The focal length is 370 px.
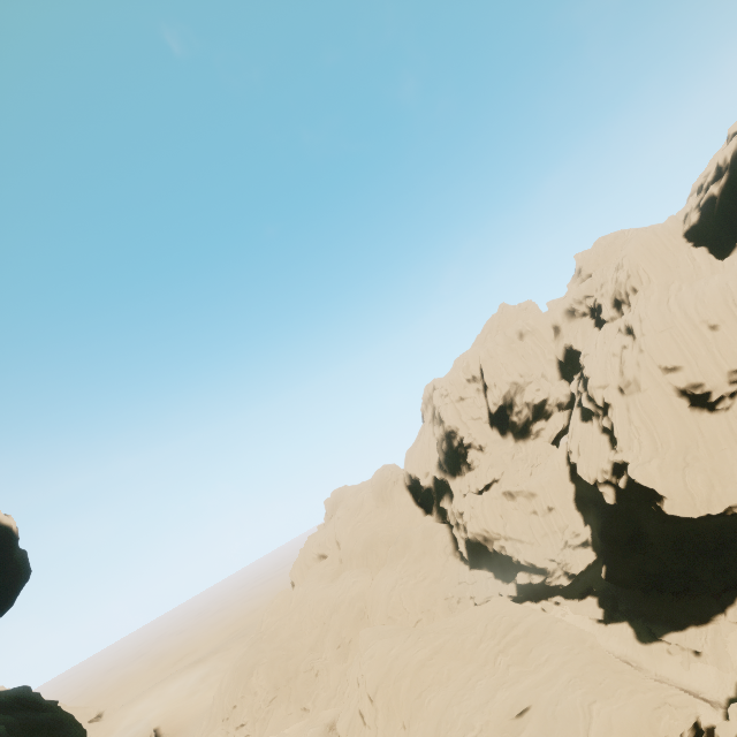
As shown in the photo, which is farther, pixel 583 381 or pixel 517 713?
pixel 583 381

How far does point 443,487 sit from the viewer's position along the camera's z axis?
76688mm

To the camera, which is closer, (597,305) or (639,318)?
(639,318)

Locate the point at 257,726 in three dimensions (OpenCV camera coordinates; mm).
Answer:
(-17528, 56399, 58125)

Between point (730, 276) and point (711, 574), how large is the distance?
109ft

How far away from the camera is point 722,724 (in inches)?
715

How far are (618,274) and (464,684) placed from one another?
56.1m

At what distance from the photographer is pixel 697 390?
4012 cm

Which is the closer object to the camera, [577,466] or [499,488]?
[577,466]

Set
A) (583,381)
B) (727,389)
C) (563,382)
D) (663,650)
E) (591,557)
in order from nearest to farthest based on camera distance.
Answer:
(727,389) → (663,650) → (591,557) → (583,381) → (563,382)

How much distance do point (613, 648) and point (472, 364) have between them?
42327 mm

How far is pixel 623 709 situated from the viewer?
98.5ft

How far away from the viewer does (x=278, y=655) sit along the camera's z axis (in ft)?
209

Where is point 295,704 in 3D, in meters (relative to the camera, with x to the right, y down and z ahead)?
(-11.75, 53.94, 59.22)

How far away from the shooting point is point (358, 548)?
79.6 m

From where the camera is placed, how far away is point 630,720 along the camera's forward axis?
95.8 feet

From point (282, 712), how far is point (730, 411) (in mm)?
75000

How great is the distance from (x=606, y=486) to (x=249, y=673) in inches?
2486

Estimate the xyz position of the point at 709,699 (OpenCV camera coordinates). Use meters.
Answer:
(34.28, 33.24, 37.00)

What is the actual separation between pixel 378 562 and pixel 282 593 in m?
20.2

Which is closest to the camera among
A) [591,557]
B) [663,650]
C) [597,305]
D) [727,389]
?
[727,389]

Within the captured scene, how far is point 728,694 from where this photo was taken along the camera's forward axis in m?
36.7

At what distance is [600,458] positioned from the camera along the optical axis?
48094mm
